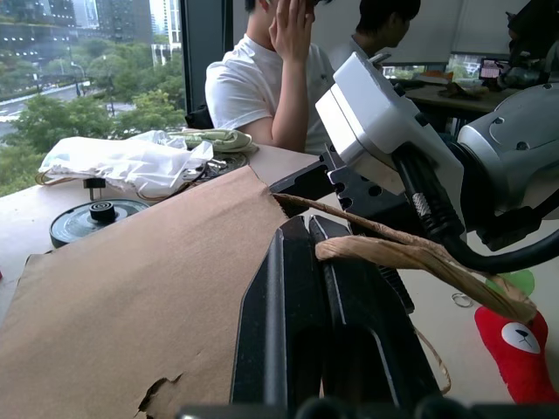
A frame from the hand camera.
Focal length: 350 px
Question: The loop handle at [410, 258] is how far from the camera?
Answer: approximately 2.7in

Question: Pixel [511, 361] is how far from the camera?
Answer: approximately 9.9in

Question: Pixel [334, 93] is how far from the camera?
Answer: approximately 4.9in

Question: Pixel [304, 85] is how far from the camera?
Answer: approximately 32.0in

